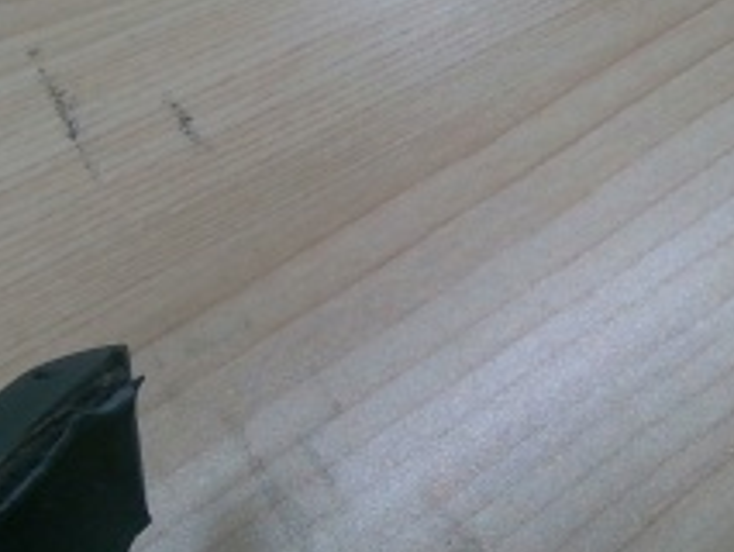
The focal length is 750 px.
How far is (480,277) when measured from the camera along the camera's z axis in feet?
0.447

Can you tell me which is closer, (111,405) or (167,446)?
(111,405)

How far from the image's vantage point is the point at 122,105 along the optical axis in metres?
0.163

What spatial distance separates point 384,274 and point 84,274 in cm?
5.6

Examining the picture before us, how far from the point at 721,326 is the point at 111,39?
0.462 ft

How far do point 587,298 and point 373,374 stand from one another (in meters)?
0.041

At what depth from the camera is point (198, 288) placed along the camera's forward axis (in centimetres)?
13.9

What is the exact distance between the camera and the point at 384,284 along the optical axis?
137 mm

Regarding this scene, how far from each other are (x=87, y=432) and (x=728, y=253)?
0.113 m

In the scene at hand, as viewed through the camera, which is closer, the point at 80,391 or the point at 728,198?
the point at 80,391

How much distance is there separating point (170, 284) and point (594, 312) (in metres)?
0.077

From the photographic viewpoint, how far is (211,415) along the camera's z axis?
12.7 centimetres

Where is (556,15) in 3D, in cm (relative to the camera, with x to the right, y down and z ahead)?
(4.2, -5.7, 16.7)

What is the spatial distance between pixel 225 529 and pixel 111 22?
0.119 meters

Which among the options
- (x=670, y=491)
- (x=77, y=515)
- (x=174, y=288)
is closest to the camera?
(x=77, y=515)

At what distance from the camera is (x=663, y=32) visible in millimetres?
163

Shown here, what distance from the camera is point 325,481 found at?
4.71 inches

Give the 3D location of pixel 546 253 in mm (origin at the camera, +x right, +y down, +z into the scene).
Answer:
(33, -4, 138)

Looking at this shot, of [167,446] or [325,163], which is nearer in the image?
[167,446]

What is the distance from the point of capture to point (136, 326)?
0.137 meters

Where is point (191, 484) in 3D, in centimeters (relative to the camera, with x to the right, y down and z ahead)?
(-2.9, 3.4, 12.1)

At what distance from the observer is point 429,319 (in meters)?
0.133

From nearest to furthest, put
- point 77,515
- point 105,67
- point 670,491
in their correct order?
point 77,515 < point 670,491 < point 105,67
